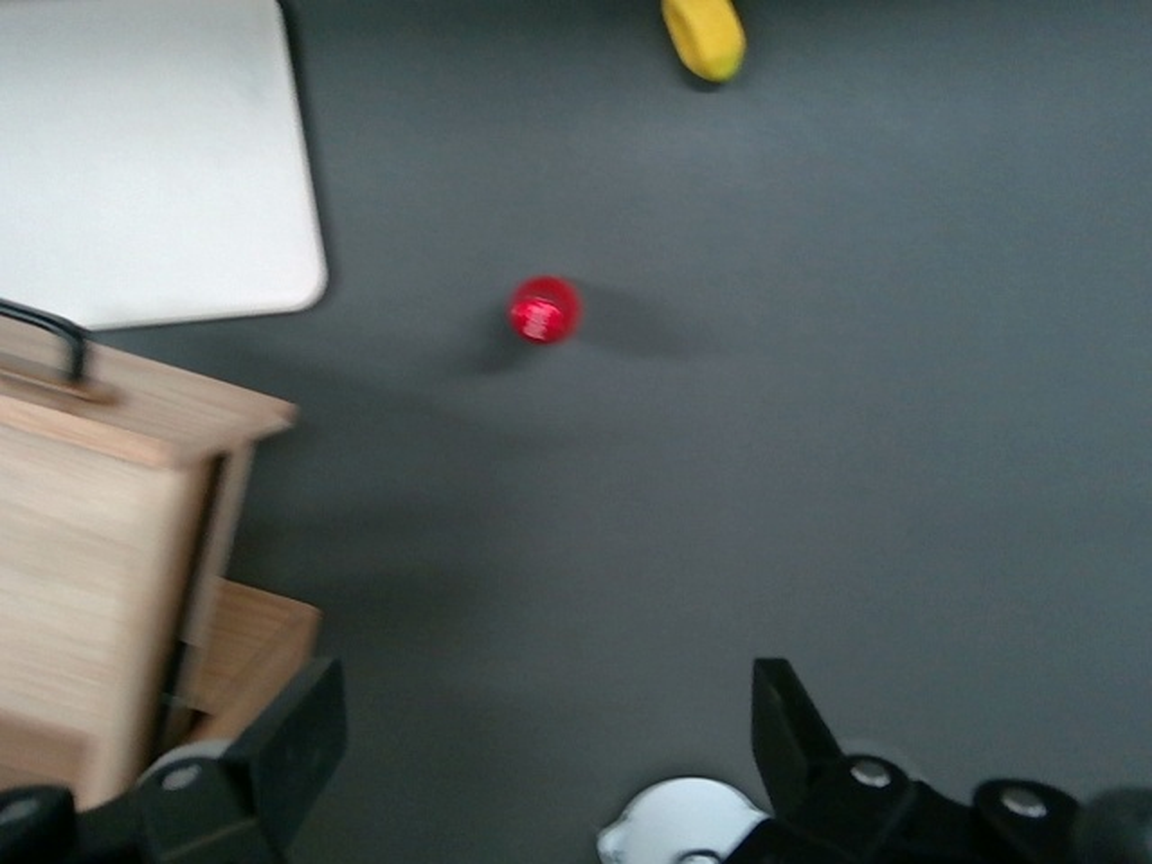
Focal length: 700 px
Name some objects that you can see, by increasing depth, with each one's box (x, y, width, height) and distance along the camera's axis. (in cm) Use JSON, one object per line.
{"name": "yellow banana", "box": [662, 0, 83, 83], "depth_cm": 53.5}
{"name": "white tray", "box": [0, 0, 326, 328], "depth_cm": 58.9}

